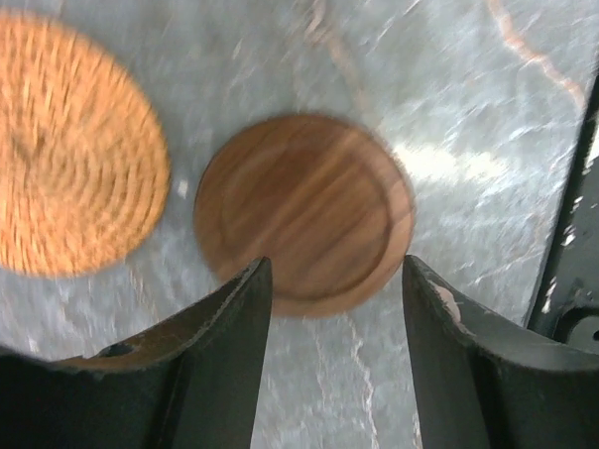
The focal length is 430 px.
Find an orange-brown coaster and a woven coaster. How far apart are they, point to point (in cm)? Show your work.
Orange-brown coaster: pixel (303, 203), depth ≈ 17.6 cm
Woven coaster: pixel (44, 173), depth ≈ 16.3 cm
Difference across the image ≈ 9.9 cm
Depth difference = 17.6 - 16.3 = 1.3 cm
Total distance = sqrt(difference across the image^2 + depth difference^2) = sqrt(9.9^2 + 1.3^2) = 10.0 cm
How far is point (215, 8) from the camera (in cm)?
15.2
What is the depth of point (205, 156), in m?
0.170
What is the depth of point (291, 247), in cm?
18.3
